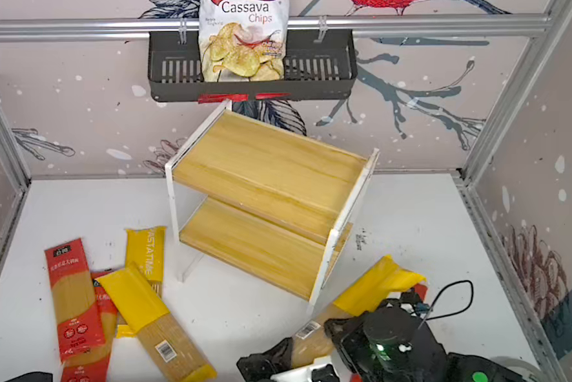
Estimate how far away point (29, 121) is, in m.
1.150
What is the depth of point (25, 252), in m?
1.091
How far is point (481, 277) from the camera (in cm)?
105.8
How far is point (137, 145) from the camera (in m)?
1.208
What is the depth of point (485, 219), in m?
1.202
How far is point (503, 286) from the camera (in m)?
1.032
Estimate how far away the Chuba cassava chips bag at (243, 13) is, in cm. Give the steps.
Real span ≈ 16.7 cm
Opposite edges: (198, 13), (288, 13)
Apparent span = 288 − 198 = 90 px
Focal length ≈ 470 px
Depth = focal length × real span / apparent span = 470 × 16.7 / 90 = 87.2 cm
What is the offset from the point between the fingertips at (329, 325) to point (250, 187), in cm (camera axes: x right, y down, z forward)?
-12.8, -22.3, -0.2
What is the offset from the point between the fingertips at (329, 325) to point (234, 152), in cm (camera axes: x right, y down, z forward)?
-15.4, -28.8, 5.2
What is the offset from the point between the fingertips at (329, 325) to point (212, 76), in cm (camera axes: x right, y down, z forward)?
-19.4, -44.4, 13.5
